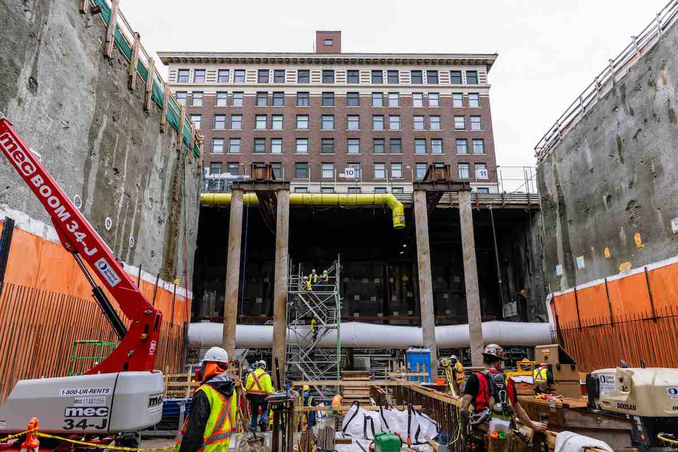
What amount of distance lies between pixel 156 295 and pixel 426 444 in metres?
13.9

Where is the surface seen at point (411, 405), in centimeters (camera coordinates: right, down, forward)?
(144, 356, 838)

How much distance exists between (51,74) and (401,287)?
95.0 feet

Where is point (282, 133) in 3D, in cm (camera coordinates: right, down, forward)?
(-520, -852, 3878)

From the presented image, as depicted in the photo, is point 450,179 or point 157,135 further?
point 450,179

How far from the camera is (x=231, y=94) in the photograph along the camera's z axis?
131 ft

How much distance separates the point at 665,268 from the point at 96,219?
2030cm

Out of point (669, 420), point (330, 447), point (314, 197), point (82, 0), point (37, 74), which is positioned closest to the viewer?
point (669, 420)

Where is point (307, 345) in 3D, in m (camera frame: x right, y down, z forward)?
(-1.60, 6.11, 21.64)

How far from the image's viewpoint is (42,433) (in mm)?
5191

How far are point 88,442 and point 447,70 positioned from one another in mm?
42956

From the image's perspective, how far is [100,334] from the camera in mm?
13125

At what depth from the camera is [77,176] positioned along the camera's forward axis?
43.3 ft

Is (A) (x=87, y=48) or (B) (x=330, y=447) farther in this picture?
(A) (x=87, y=48)

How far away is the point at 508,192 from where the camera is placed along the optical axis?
27547 mm

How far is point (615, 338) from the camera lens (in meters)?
17.5

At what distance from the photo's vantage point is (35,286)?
1106 centimetres

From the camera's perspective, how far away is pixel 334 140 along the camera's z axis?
38.7 metres

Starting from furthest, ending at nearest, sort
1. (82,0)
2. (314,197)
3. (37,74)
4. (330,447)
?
(314,197) > (82,0) > (37,74) > (330,447)

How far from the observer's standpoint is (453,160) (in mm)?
38344

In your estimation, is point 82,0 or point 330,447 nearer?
point 330,447

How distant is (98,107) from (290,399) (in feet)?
42.4

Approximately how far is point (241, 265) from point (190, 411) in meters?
31.9
